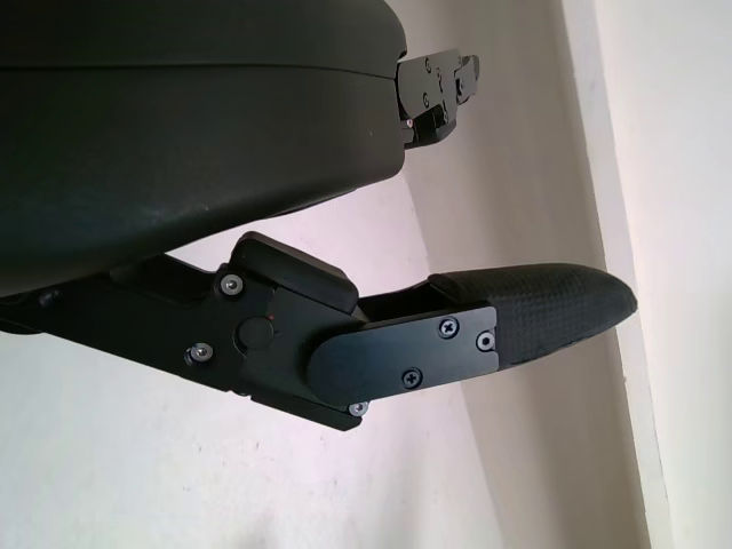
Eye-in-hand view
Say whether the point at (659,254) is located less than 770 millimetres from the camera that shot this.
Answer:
yes
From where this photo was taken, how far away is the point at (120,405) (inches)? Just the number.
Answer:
7.1
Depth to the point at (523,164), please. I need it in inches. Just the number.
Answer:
19.8
